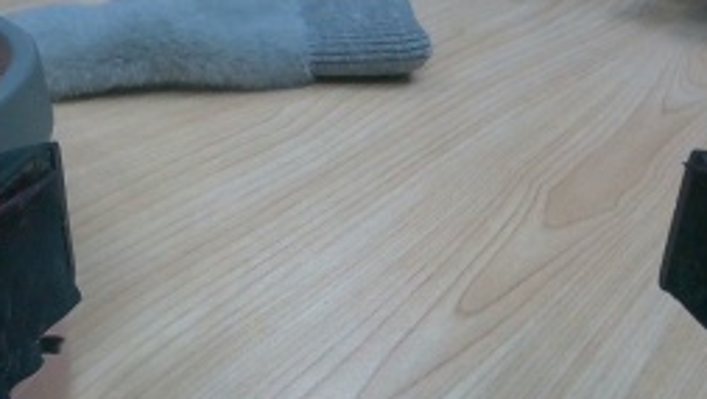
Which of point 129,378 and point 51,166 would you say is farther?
point 129,378

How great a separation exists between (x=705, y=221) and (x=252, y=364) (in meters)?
0.120

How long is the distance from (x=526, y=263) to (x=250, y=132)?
0.130 m

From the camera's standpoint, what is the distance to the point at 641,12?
44.5cm

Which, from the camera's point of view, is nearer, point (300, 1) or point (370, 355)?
point (370, 355)

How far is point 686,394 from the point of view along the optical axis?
17.2 centimetres

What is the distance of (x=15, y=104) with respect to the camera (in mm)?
95

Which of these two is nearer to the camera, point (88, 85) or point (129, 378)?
point (129, 378)

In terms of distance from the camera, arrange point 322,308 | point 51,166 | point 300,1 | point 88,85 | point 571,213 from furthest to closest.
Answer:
point 300,1 > point 88,85 > point 571,213 > point 322,308 > point 51,166

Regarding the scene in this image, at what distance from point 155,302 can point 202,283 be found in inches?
0.62

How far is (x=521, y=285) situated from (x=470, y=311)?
22mm

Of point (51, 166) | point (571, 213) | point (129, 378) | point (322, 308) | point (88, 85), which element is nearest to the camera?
point (51, 166)

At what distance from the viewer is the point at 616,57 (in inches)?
14.60

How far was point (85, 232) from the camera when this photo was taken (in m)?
0.206

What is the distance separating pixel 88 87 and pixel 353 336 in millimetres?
190

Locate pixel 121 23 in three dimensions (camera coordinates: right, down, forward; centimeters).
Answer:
(-11.3, -8.6, 28.2)

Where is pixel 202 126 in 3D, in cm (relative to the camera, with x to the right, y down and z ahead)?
(-6.9, -3.3, 27.1)

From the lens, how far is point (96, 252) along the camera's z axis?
0.198 m

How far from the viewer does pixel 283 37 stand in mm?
296

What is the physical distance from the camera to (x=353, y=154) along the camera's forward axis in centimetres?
26.1

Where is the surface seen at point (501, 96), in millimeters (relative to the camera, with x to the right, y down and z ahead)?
(76, -54, 316)

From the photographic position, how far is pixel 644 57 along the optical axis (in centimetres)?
37.4

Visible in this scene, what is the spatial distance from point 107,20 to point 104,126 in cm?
5.8
